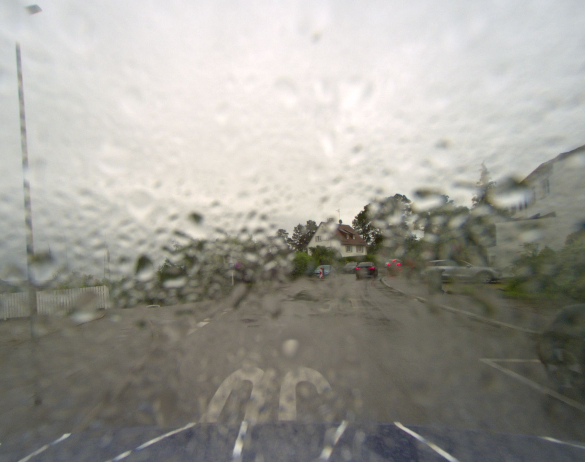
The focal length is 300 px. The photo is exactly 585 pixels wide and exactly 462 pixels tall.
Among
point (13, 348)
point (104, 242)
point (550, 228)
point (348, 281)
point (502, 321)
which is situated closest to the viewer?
point (13, 348)

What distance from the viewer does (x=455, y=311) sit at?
10.2 metres

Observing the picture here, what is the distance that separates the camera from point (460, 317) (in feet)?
30.1

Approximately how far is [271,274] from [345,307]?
13922mm

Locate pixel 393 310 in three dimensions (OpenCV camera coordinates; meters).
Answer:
(3.47, 2.86, 10.93)

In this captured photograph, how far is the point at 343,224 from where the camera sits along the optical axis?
73.1 meters

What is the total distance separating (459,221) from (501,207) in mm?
4021

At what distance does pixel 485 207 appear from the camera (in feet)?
101

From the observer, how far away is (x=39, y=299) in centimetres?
1013

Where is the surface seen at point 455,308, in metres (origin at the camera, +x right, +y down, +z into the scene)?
(5.30, 2.66, 10.64)

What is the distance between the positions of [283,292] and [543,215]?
779 inches

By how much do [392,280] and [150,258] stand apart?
2534 inches

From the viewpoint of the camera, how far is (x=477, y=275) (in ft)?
63.7

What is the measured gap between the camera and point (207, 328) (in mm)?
8084

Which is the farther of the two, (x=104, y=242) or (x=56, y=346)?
(x=104, y=242)

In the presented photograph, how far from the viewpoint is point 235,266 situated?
68.5 ft

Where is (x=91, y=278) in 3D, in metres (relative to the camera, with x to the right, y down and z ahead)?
(-10.76, 2.49, 14.22)

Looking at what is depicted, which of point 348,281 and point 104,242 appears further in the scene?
point 348,281

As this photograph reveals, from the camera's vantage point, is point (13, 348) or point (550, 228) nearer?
point (13, 348)

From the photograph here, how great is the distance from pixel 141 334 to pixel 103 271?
776 cm

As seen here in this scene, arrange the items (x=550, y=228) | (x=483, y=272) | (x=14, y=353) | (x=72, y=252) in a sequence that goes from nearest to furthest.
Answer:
1. (x=14, y=353)
2. (x=72, y=252)
3. (x=483, y=272)
4. (x=550, y=228)

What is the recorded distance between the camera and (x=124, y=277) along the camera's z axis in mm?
26712

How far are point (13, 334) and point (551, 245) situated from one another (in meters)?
29.6
